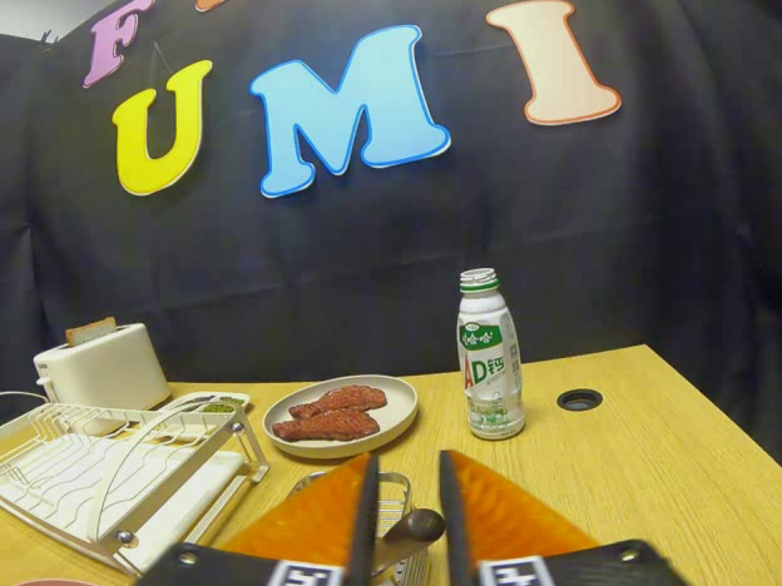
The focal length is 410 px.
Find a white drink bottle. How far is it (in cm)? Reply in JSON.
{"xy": [490, 354], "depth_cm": 38.6}
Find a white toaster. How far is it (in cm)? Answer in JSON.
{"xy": [103, 364], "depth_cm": 51.7}
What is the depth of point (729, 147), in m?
0.503
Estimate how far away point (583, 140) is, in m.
0.564
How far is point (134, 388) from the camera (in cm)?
57.6
